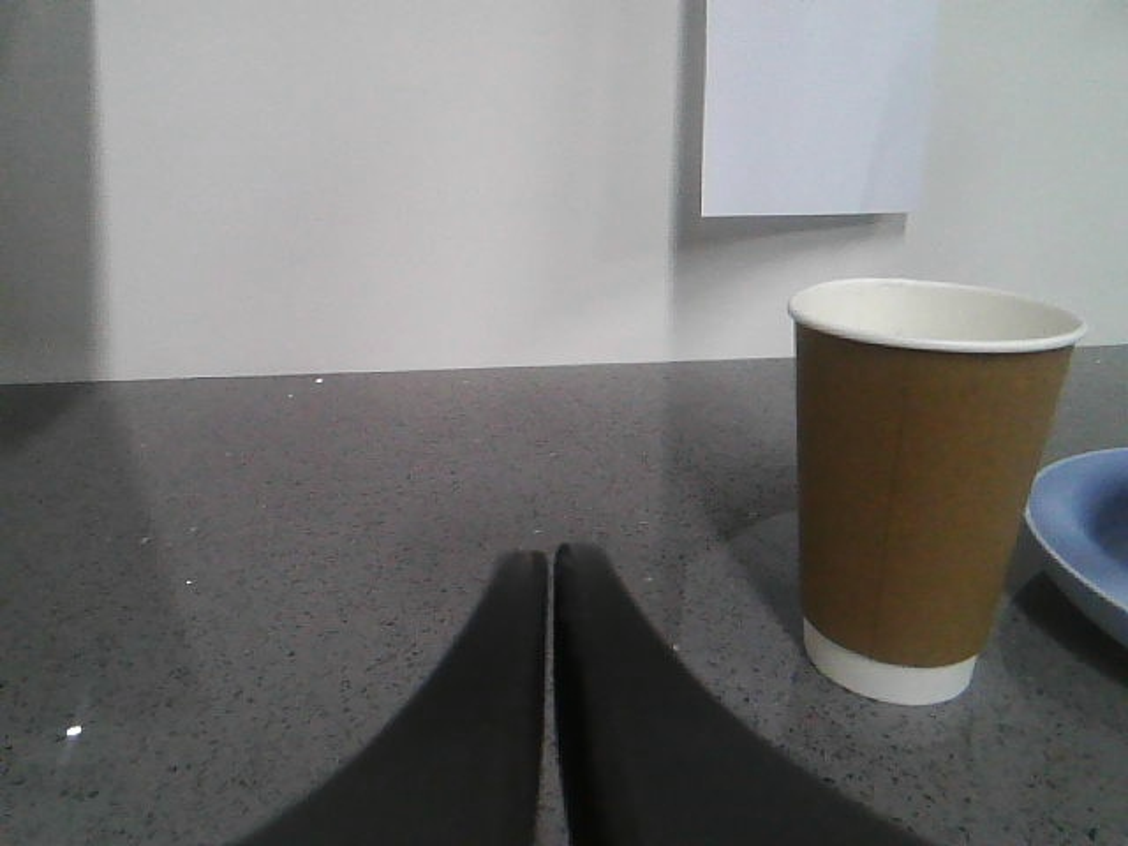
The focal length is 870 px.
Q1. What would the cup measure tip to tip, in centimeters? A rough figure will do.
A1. It's about 15 cm long.

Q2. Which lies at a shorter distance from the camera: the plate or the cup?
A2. The cup, by the look of it.

